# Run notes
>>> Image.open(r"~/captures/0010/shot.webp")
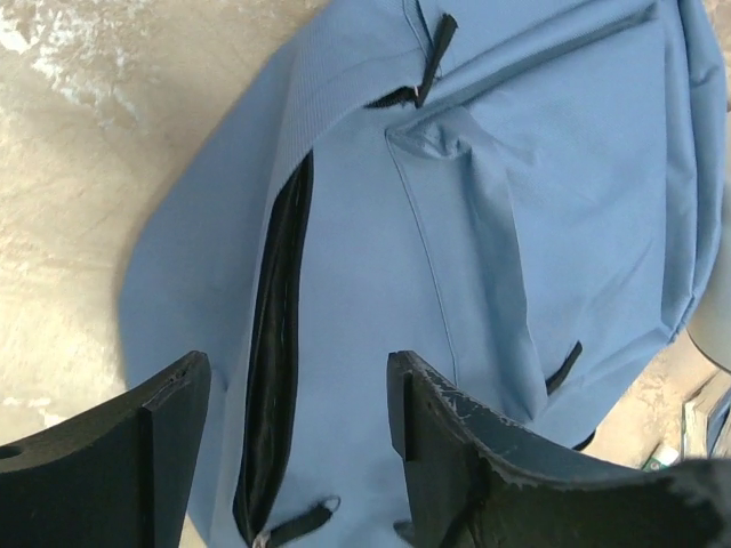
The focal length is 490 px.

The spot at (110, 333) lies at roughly 23.3 centimetres from the camera.
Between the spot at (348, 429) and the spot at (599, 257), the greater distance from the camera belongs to the spot at (599, 257).
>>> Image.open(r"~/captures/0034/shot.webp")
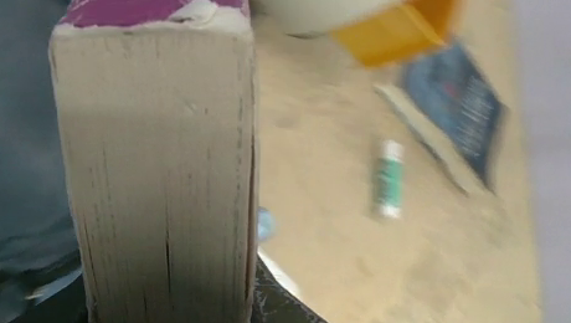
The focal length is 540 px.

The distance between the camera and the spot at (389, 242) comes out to 61.1 centimetres.
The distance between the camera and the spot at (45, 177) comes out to 28.3 centimetres.
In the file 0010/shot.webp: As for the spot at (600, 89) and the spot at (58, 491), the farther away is the spot at (600, 89).
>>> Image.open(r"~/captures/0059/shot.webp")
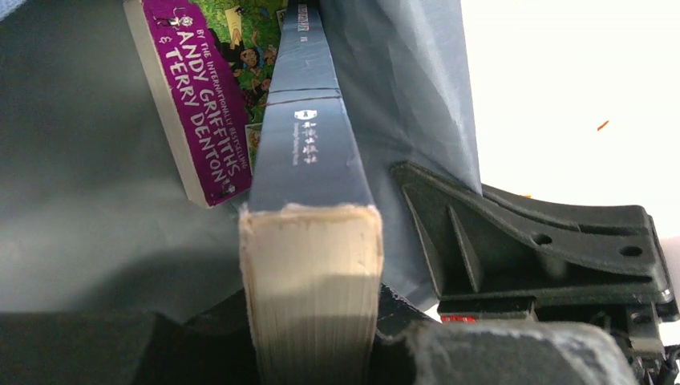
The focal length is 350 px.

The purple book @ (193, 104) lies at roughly 21.2 centimetres from the camera.
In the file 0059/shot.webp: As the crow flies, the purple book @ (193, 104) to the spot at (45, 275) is 12.3 centimetres.
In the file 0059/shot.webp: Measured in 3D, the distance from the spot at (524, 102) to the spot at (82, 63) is 33.4 centimetres.
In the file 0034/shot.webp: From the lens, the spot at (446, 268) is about 68.1 centimetres away.
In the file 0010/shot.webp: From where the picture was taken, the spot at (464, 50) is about 26.5 centimetres away.
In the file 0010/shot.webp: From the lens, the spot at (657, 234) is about 36.6 centimetres away.
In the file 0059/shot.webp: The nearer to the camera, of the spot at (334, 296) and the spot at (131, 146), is the spot at (334, 296).
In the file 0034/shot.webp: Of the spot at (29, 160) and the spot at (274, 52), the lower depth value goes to the spot at (29, 160).
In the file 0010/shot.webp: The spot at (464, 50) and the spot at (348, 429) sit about 22.6 centimetres from each other.
